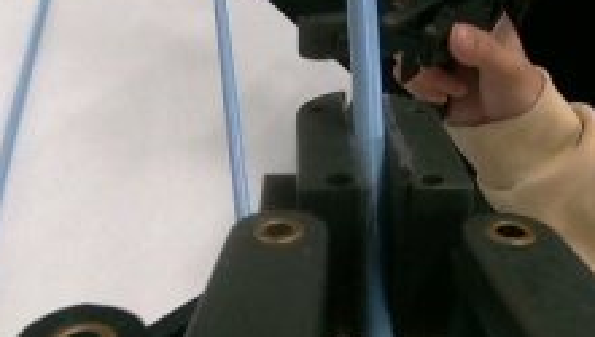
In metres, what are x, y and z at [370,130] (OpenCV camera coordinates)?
(0.013, -0.007, 0.105)

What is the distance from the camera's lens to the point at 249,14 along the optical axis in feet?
1.679

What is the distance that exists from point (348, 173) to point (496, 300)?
0.033 m

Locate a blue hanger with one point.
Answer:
[364,79]

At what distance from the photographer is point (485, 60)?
320 millimetres

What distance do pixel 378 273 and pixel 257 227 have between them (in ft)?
0.079

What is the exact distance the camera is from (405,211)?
0.280ft

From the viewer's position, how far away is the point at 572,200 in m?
0.376

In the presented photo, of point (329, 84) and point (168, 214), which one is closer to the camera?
point (168, 214)

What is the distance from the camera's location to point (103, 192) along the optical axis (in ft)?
1.060

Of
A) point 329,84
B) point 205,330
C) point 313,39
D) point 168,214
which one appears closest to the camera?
point 205,330

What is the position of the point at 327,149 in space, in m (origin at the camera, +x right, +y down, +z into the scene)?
(0.005, -0.003, 0.100)

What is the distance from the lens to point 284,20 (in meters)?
0.537

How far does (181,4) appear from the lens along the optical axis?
46.8cm

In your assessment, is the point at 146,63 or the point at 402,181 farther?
the point at 146,63

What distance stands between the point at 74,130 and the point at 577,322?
0.319 m

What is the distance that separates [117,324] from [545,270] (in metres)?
0.051

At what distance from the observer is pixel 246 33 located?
1.617ft
